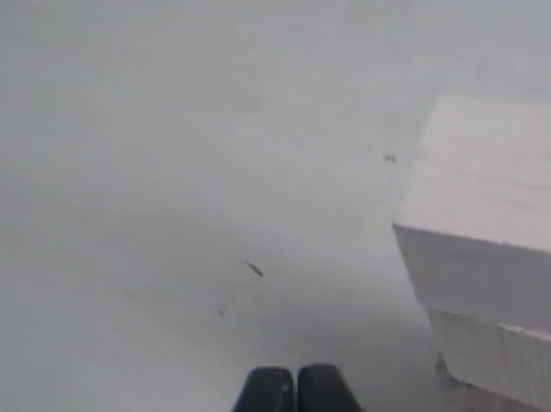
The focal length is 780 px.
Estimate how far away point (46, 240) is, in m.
0.533
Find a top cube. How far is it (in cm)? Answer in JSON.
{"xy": [499, 229], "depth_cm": 16.7}
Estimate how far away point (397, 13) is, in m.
0.548
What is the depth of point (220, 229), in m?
0.492
